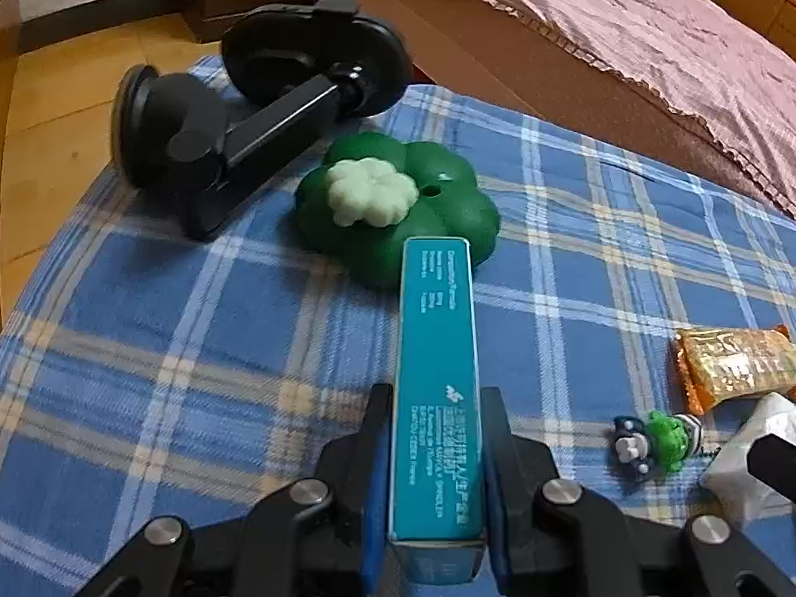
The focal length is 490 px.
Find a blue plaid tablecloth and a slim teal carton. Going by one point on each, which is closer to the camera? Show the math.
Blue plaid tablecloth: at (147, 322), depth ≈ 16.9 cm
Slim teal carton: at (436, 384), depth ≈ 10.4 cm
Depths: 10.4 < 16.9
Answer: slim teal carton
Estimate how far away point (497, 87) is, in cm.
101.3
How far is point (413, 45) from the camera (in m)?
1.16
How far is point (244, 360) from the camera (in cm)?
17.2
